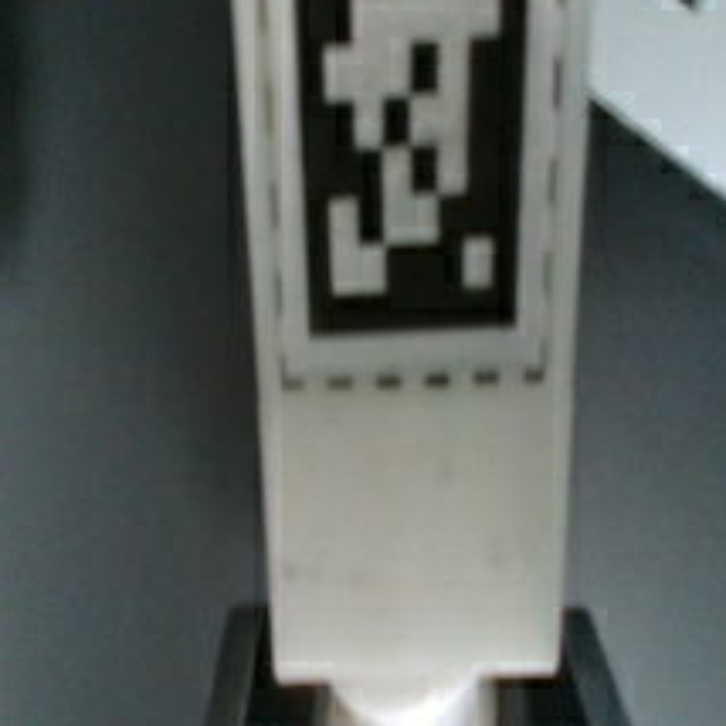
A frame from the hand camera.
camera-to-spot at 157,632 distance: 3.9 inches
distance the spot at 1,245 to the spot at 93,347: 0.6 inches
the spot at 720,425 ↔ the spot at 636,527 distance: 0.6 inches
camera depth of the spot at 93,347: 3.5 inches
